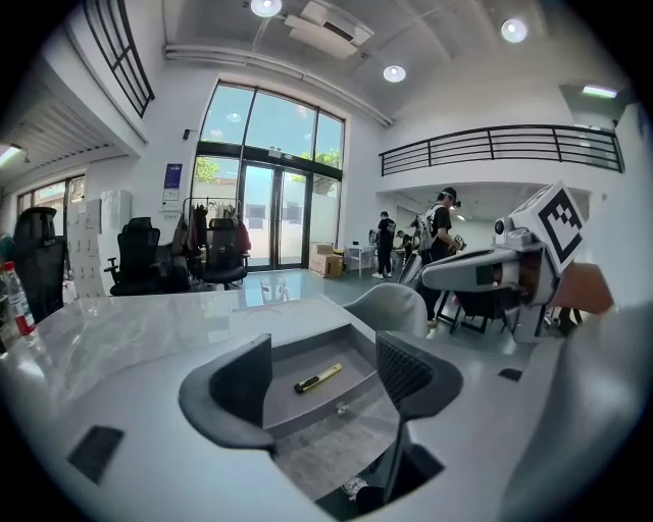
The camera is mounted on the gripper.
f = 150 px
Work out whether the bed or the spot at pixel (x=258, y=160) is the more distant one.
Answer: Not in this picture
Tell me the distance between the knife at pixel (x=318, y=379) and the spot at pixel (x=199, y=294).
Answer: 0.59m
